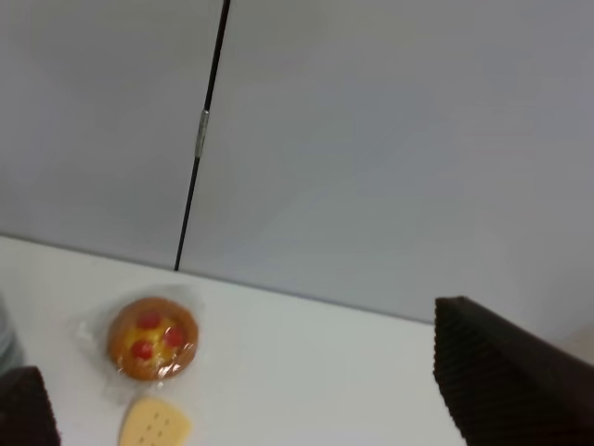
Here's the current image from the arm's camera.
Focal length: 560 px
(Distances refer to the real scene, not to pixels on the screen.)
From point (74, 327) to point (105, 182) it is 5 inches.
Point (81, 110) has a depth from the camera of 15 inches.
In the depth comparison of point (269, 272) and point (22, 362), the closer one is point (22, 362).
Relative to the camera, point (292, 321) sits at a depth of 21 inches.
